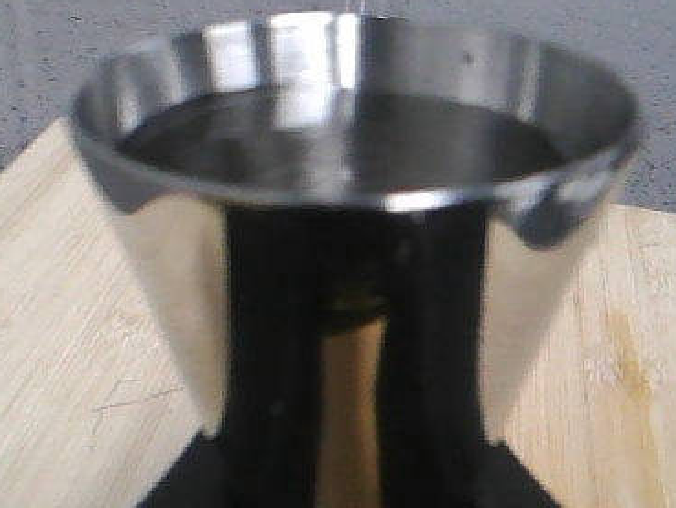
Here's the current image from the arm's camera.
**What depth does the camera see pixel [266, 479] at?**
It's about 7.9 cm away.

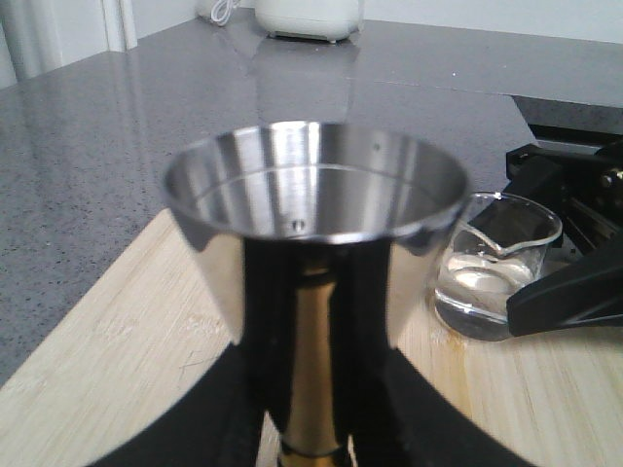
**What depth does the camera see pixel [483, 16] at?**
It's about 120.5 cm away.

